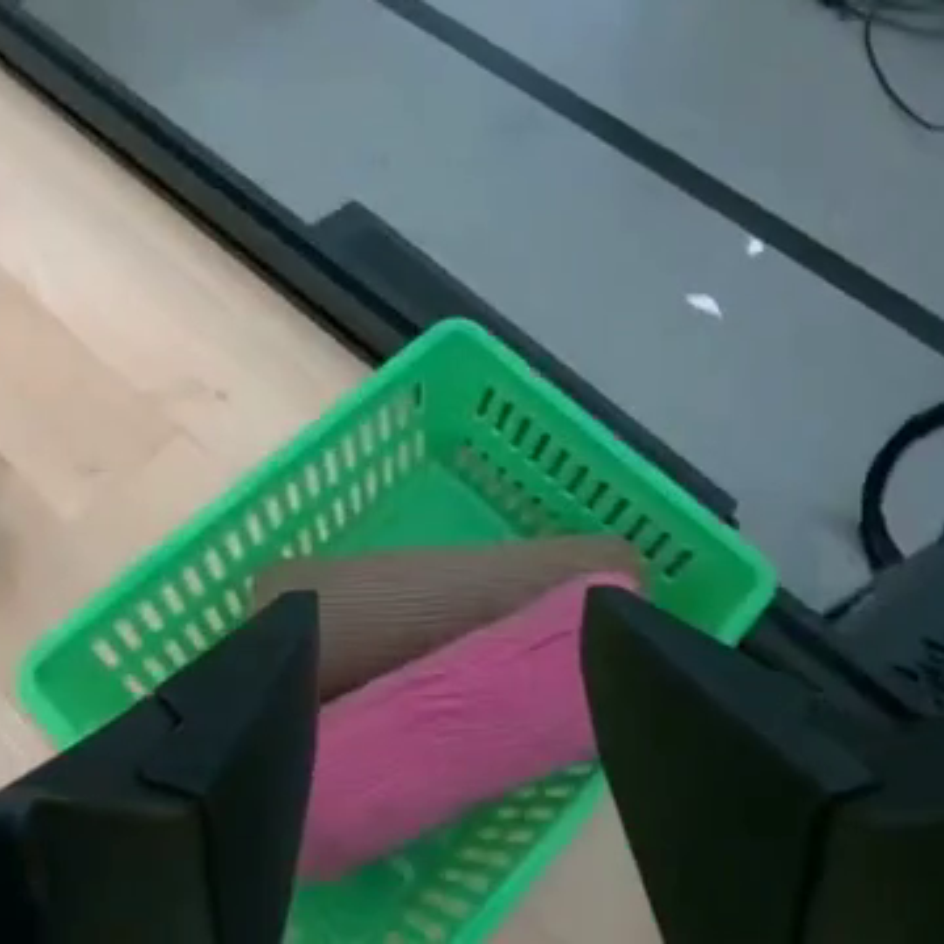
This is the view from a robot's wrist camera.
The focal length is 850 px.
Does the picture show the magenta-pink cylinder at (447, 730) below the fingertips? yes
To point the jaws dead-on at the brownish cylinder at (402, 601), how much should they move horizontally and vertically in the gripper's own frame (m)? 0.001 metres to the left / 0.051 metres down
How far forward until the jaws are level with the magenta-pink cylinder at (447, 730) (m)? 0.060 metres
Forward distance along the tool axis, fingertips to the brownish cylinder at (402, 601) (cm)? 9.7 centimetres
